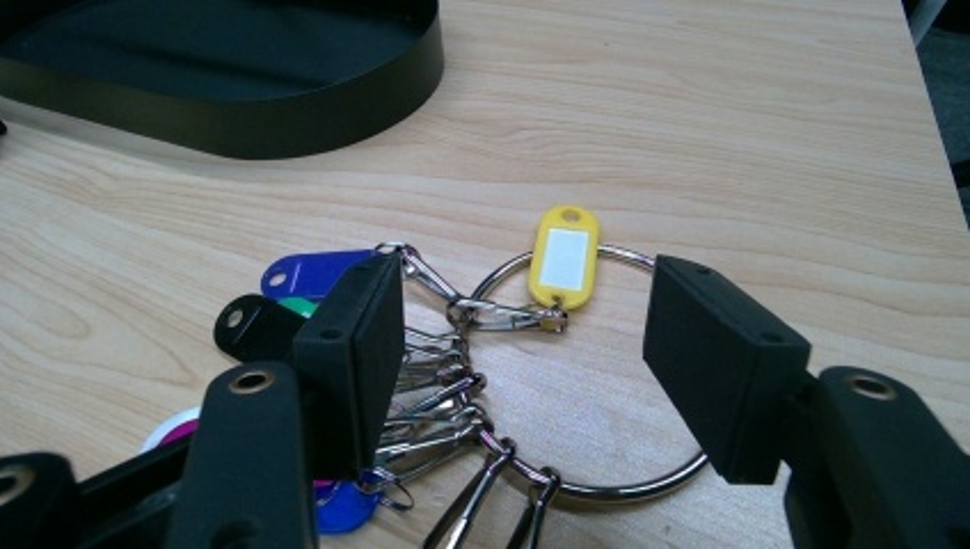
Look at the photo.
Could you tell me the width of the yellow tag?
~0.9 in

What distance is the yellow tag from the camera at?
~6.9 in

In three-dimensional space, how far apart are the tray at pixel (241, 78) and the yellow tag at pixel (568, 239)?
~8.3 in

